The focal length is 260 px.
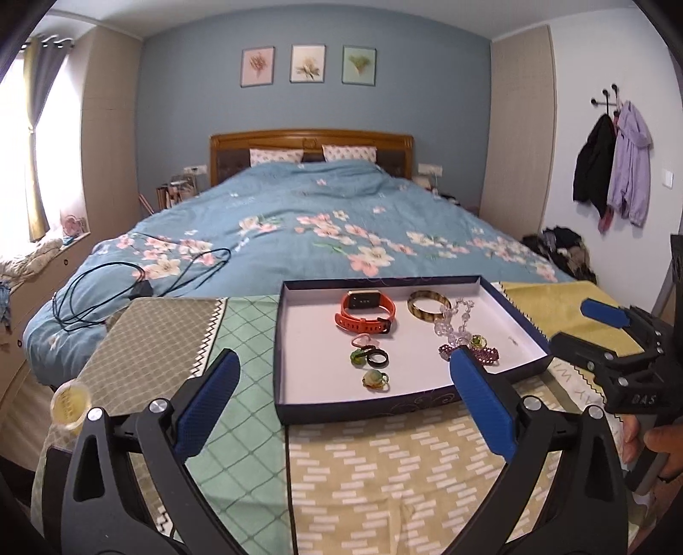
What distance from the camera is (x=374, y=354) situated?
10.46 inches

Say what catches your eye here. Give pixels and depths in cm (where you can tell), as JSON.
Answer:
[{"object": "table", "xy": [384, 477], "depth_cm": 14.7}, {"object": "small round yellow cup", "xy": [71, 404]}, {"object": "blue flower blanket", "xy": [307, 222], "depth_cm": 77.6}]

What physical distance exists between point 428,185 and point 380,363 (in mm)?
2423

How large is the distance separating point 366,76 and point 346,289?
7.644ft

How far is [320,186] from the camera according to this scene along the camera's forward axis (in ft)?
5.06

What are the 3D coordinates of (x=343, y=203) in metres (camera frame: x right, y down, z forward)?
(-0.004, -0.331, 1.185)

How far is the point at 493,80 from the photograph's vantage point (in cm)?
180.4

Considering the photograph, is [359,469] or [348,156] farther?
[348,156]

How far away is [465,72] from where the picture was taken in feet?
5.97

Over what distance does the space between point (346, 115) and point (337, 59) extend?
22.82 inches

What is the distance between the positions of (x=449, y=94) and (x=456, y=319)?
2.56 meters

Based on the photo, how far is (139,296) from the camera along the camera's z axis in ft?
1.57

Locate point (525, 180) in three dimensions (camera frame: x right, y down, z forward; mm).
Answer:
(1556, -812, 1762)

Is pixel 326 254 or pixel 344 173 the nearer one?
pixel 326 254

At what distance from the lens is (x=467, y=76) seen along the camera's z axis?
1.84 m

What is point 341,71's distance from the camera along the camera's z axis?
1.80m

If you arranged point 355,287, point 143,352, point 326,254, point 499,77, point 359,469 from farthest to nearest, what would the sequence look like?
point 499,77 → point 326,254 → point 355,287 → point 143,352 → point 359,469

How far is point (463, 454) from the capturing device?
159 mm
